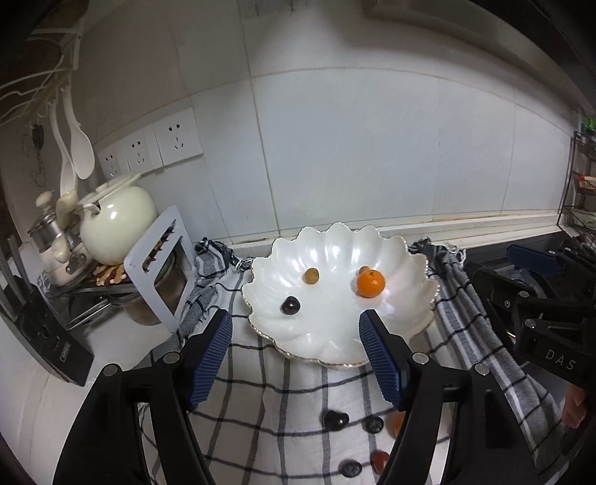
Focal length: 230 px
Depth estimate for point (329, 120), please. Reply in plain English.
It's 33.4 centimetres away.
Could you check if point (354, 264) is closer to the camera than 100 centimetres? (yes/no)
yes
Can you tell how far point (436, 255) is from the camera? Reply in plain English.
I'd say 37.4 centimetres.
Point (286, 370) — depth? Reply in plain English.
Looks like 28.3 centimetres.
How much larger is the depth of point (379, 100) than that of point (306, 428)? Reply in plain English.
Point (379, 100) is farther by 9.5 centimetres.
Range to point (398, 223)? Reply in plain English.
Maybe 45.5 centimetres.
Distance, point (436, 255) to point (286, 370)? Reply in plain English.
Looks like 33.3 centimetres.
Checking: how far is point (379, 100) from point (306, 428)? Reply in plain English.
About 49.3 centimetres apart.
